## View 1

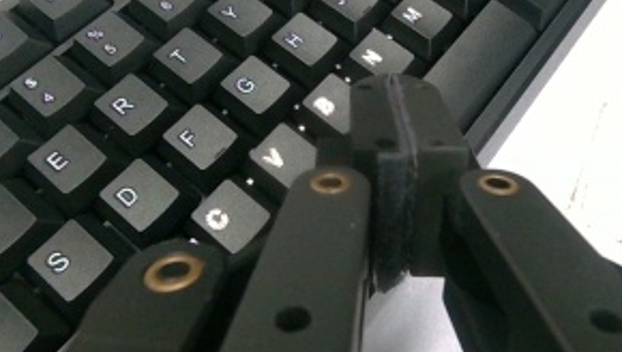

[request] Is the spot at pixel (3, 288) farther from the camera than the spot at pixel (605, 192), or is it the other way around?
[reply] The spot at pixel (605, 192).
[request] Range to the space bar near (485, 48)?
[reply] 12.3 centimeters.
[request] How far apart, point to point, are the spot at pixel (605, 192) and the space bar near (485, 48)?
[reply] 5.3 centimeters.
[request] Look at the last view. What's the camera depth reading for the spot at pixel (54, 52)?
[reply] 12.6 centimeters.
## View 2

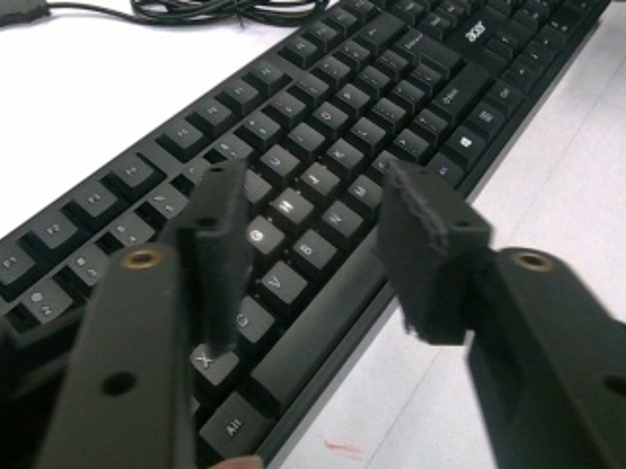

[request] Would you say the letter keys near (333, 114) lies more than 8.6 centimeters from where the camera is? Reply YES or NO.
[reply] YES.
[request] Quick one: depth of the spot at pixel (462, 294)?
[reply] 8.8 centimeters.
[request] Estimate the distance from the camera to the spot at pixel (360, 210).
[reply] 18.3 centimeters.
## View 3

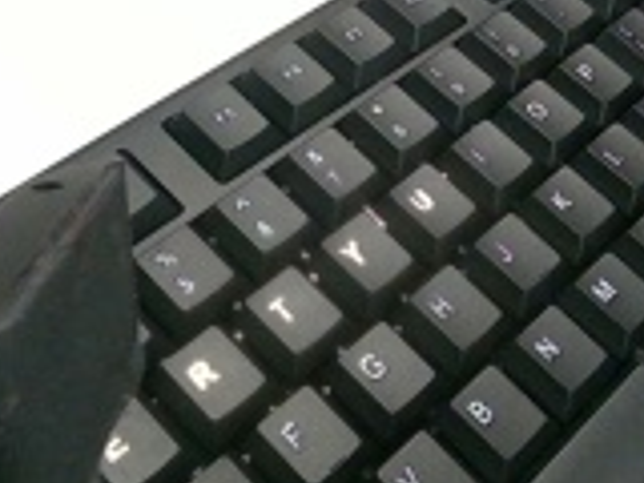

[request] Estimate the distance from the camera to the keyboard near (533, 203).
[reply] 17.8 centimeters.
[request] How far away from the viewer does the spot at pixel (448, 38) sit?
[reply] 20.2 centimeters.
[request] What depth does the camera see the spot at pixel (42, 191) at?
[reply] 10.1 centimeters.
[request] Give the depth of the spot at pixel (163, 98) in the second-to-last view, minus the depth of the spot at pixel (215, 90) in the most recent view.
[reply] 4.0 centimeters.
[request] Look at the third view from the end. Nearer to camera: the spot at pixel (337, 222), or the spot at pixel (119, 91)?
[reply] The spot at pixel (337, 222).
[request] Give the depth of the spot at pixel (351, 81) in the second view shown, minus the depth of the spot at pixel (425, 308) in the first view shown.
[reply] 10.7 centimeters.
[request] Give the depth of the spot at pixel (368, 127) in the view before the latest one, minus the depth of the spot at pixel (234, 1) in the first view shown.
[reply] 7.4 centimeters.
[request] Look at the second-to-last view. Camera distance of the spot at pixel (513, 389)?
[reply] 6.8 centimeters.
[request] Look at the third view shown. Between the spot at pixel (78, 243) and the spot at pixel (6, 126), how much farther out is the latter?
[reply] 10.1 centimeters.
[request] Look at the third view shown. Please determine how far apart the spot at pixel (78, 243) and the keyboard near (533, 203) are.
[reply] 10.9 centimeters.
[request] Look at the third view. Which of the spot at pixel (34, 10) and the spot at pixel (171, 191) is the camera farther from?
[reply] The spot at pixel (34, 10).
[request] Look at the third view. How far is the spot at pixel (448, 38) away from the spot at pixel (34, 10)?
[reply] 10.0 centimeters.
